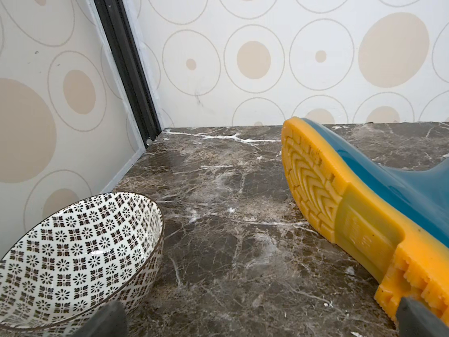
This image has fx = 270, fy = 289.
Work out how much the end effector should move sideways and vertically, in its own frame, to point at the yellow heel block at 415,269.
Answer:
right 9.6 cm; down 4.2 cm
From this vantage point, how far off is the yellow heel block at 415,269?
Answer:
roughly 16.6 cm
